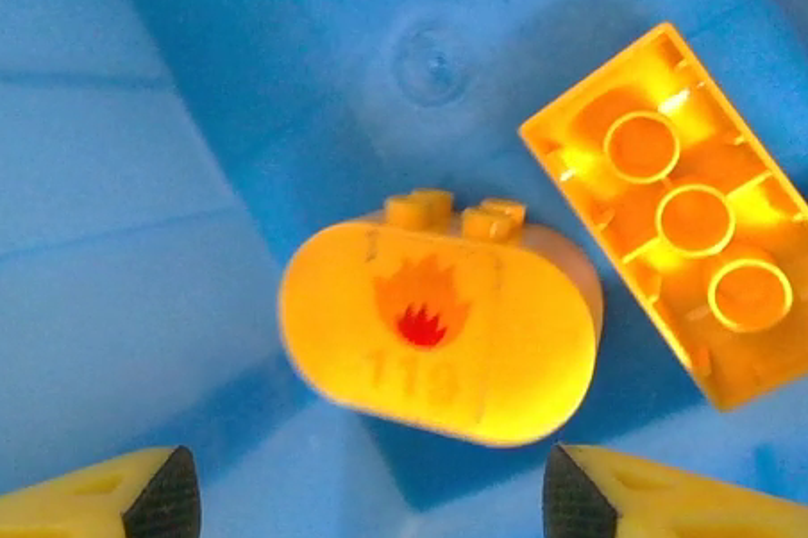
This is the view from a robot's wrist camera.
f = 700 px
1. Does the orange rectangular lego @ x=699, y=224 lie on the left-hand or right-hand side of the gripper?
right
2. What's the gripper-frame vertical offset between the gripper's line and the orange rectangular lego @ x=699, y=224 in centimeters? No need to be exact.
up 2
